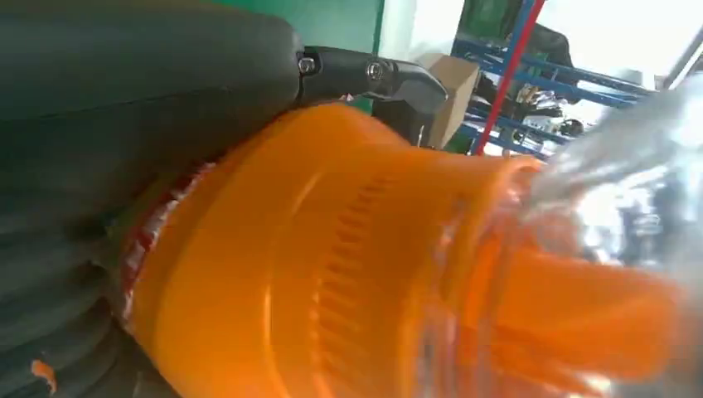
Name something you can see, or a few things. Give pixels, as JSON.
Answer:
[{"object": "bottle", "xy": [332, 274]}]

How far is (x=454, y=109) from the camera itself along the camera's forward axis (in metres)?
0.990
